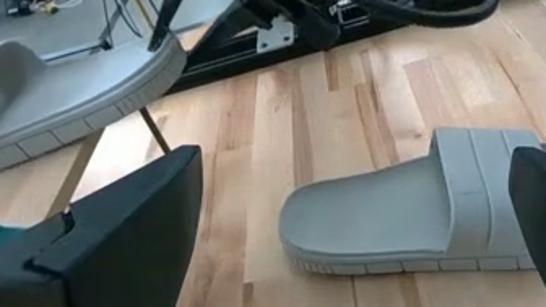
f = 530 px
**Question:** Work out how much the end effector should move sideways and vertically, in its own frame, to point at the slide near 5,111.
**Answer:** You'd move 225 mm to the left and 93 mm down.

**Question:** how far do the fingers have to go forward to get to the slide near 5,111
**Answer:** I'd say 239 mm.

